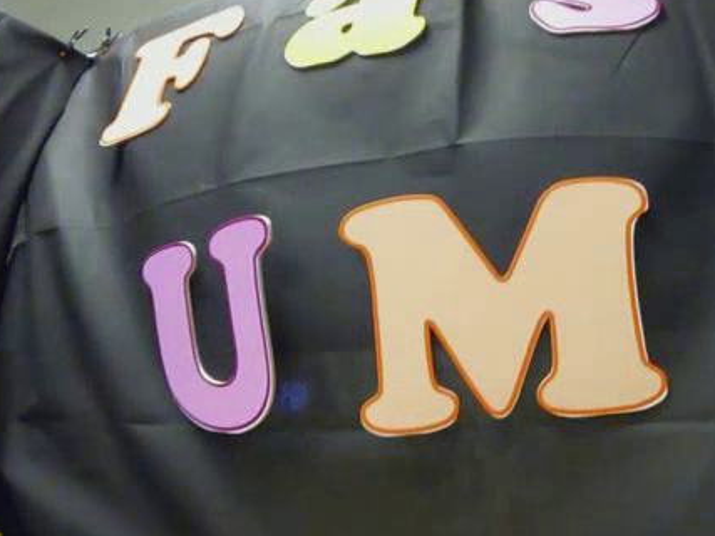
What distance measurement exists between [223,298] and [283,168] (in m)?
0.20

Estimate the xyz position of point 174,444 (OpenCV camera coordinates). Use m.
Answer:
(-0.285, 0.266, 0.735)

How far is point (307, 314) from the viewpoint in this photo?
2.098ft

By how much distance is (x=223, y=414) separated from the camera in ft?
2.25

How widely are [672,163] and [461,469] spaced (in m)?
0.45

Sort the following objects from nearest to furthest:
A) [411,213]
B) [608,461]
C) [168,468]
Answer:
[608,461] → [411,213] → [168,468]

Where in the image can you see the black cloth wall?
(540,493)

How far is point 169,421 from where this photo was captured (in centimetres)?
74.3

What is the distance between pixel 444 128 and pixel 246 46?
14.77 inches

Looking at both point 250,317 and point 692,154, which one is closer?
point 692,154

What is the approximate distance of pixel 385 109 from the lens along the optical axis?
2.040 ft

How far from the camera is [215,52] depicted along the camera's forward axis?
2.517 feet

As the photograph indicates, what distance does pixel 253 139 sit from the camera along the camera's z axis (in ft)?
2.23

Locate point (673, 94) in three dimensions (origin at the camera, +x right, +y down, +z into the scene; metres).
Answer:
(0.322, -0.245, 0.510)

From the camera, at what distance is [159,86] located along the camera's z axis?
799mm

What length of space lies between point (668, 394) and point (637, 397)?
0.110 feet

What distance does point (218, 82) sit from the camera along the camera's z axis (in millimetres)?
749

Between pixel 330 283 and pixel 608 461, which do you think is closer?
pixel 608 461
